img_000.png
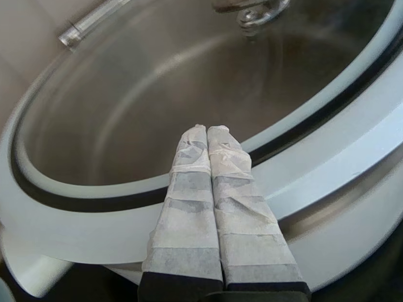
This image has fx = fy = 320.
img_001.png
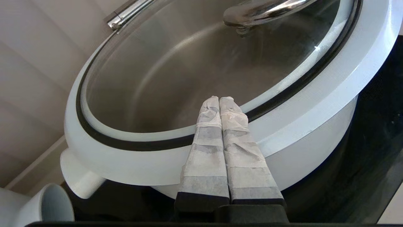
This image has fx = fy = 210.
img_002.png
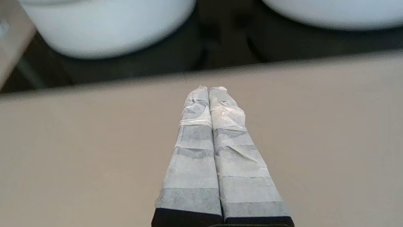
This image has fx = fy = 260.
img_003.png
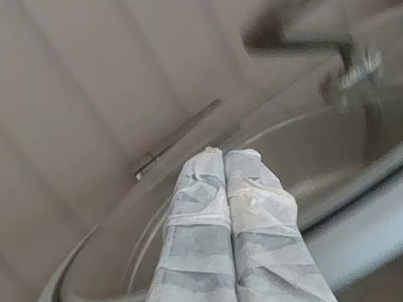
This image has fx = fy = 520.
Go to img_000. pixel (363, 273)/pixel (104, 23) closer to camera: Pixel (363, 273).
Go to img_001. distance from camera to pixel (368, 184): 175 mm.
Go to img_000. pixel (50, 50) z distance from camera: 394 mm.
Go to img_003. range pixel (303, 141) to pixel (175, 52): 147 mm.
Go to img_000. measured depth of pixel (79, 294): 276 mm.
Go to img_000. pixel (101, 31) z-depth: 374 mm.
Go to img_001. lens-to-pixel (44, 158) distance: 378 mm.
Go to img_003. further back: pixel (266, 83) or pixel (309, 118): Pixel (266, 83).
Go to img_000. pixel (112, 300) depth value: 264 mm.
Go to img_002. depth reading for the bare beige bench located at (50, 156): 313 mm.
